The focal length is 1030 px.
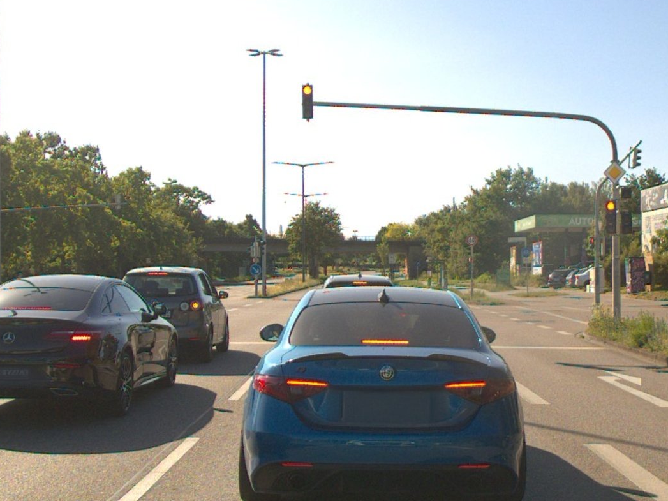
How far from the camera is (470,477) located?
6043 mm

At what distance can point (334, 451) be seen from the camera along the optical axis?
237 inches

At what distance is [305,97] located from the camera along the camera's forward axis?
2601 centimetres

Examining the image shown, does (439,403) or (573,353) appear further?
(573,353)

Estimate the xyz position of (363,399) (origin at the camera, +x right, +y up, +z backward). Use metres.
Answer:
(0.18, -0.85, -6.11)

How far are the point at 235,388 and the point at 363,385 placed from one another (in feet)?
25.5

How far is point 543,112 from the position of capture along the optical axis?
26.2m

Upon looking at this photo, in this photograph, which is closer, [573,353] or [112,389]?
[112,389]

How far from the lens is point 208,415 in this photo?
11096 mm

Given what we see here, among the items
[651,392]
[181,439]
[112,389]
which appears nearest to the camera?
[181,439]

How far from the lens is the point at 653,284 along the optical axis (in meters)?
56.5

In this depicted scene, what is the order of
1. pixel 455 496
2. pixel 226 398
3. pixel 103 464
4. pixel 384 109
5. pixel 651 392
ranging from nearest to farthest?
1. pixel 455 496
2. pixel 103 464
3. pixel 226 398
4. pixel 651 392
5. pixel 384 109

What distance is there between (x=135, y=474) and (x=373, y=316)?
8.04 ft

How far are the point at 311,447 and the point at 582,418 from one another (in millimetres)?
5827

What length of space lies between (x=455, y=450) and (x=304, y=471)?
893 mm

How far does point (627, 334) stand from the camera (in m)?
22.9

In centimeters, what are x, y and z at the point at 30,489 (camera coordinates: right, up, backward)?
(-213, -160, -734)

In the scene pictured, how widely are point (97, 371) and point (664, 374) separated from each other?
9.87 meters

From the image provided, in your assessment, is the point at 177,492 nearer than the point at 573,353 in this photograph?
Yes

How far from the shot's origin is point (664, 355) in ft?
62.0

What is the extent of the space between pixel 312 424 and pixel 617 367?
41.7 feet

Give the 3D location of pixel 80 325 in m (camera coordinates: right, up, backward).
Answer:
(-2.51, -0.71, -10.36)

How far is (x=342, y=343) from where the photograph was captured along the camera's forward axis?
6183 mm
